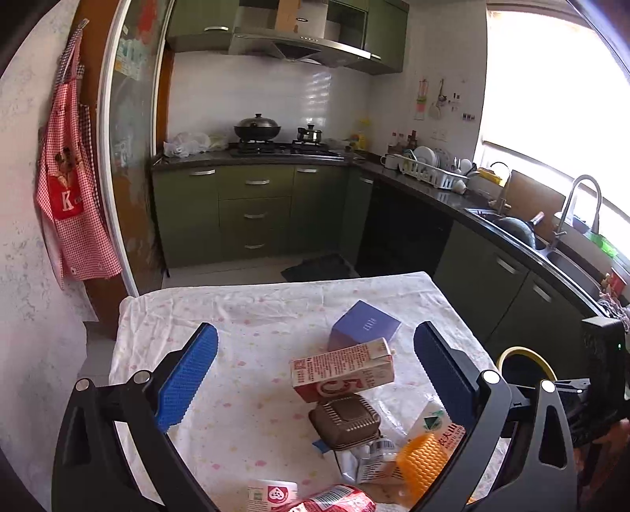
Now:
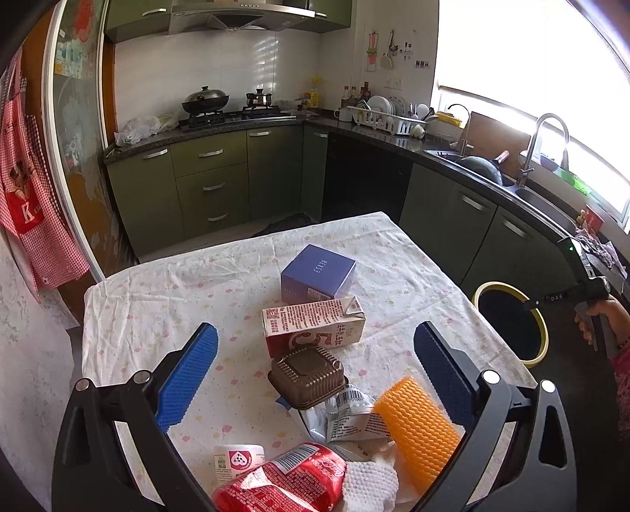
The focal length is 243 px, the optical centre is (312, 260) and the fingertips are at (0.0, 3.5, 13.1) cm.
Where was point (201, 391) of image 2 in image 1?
[239, 425]
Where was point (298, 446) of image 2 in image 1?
[333, 486]
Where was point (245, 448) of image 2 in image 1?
[282, 484]
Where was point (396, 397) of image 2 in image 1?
[418, 455]
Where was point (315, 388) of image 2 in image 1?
[354, 433]
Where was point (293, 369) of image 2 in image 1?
[337, 414]
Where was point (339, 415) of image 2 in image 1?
[371, 461]
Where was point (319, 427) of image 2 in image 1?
[352, 470]
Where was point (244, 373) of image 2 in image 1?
[284, 414]
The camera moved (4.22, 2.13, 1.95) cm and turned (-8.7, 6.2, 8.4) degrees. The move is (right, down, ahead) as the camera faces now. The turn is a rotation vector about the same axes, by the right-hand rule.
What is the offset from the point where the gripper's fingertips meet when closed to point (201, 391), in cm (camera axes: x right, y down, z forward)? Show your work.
Match in image 1: (239, 425)
Lens distortion: too large to triangulate
Depth by eye: about 22.8 cm
Right of the camera: about -12.7 cm
Down from the camera: about 15.1 cm
Offset = (right, down, depth) - fingertips = (-12.7, 15.1, 22.8) - (0.0, 3.5, 13.1) = (-12.7, 11.6, 9.7) cm
Would the fingertips close on that exact spot? no
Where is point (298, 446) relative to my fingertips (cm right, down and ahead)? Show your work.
Match in image 1: (333, 486)
Lens distortion: too large to triangulate
Depth by eye: about 16.1 cm
Right of the camera: about -1.2 cm
Down from the camera: about 15.8 cm
Offset = (right, down, depth) - fingertips = (-1.2, 15.8, 16.1) - (0.0, 3.5, 13.1) = (-1.2, 12.3, 3.0) cm
Would the fingertips close on that exact spot? no
